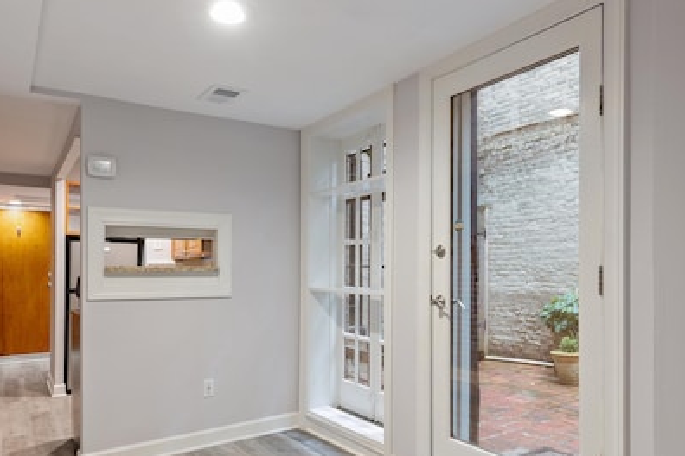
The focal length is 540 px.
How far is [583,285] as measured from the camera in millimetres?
2082

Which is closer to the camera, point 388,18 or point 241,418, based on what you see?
point 388,18

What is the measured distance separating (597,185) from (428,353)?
123cm

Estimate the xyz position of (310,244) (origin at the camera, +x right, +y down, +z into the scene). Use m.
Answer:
(-0.23, 0.13, 4.00)

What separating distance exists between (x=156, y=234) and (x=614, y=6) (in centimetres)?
284

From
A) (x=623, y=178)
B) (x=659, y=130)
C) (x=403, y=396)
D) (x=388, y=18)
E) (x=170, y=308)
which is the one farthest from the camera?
(x=170, y=308)

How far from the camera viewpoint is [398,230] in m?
3.09

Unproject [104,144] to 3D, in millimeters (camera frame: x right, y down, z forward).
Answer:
(-1451, -498, 3405)

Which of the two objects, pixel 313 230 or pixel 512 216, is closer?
pixel 512 216

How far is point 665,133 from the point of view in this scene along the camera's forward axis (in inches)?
62.0

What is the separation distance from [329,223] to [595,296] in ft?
7.65

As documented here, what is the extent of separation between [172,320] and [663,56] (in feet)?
9.98

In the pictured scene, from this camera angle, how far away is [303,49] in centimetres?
272

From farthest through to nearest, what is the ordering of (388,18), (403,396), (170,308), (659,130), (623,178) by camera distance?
(170,308) > (403,396) > (388,18) > (623,178) > (659,130)

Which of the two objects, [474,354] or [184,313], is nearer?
[474,354]

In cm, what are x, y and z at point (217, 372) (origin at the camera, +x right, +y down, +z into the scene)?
(-87, 101, 368)

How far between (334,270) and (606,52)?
246 centimetres

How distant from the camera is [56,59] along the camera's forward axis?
2839mm

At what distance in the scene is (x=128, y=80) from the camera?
3121 mm

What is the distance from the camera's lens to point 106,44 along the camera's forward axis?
2.65 m

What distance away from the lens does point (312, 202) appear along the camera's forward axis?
4019mm

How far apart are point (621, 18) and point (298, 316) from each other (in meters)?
2.85

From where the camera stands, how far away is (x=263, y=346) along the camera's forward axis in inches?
153
